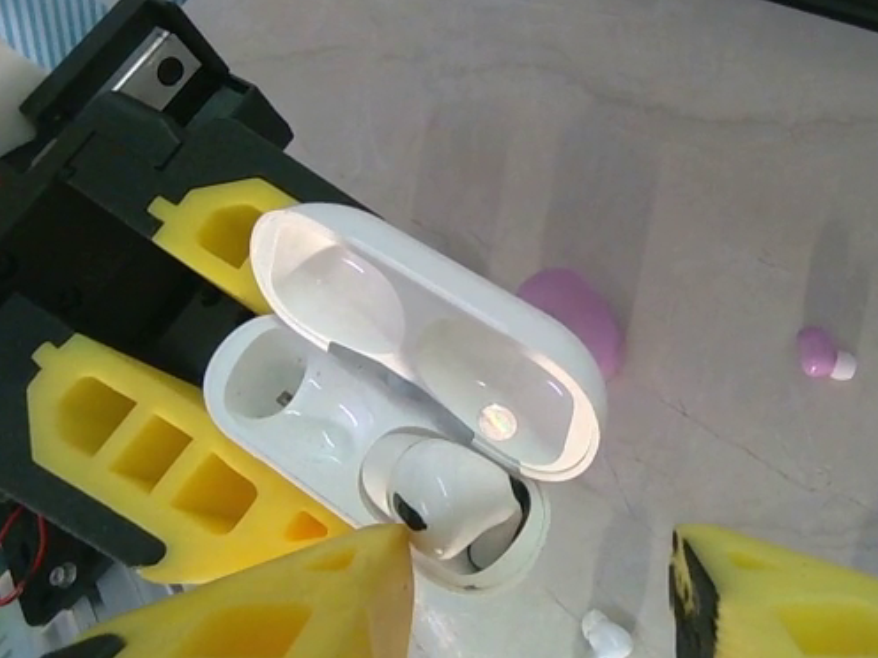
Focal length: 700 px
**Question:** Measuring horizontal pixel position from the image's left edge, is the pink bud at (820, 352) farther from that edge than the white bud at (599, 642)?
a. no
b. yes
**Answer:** b

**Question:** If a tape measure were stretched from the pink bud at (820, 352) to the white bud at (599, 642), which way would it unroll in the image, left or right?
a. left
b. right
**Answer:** a

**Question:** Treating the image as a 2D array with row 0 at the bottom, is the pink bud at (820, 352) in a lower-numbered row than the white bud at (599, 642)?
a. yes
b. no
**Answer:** b

